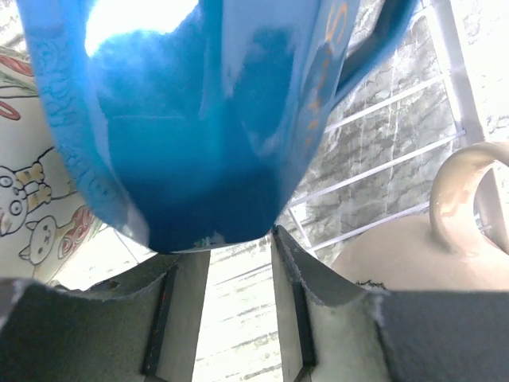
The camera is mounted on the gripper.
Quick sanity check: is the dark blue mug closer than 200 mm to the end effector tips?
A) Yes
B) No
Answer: A
